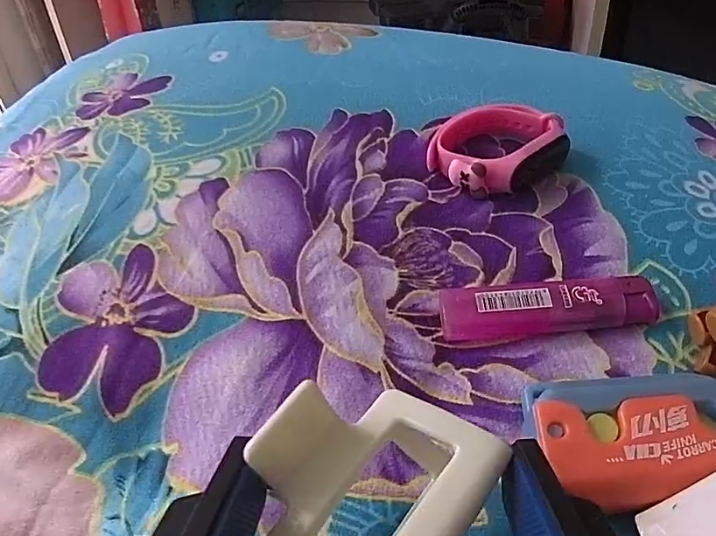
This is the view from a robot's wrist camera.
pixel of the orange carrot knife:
(631,448)
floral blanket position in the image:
(36,322)
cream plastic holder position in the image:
(377,499)
